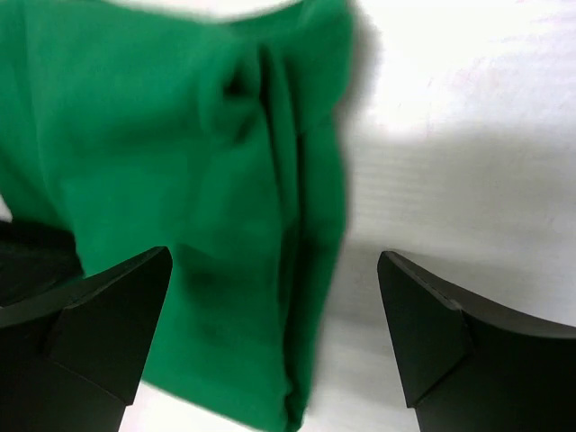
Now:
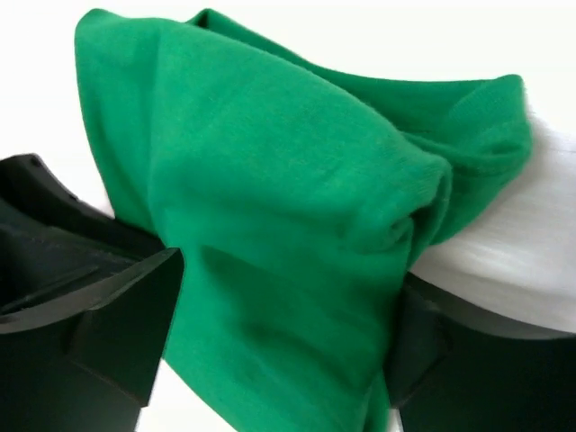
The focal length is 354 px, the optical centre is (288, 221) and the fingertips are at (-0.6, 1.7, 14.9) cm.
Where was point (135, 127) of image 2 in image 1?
[17, 108]
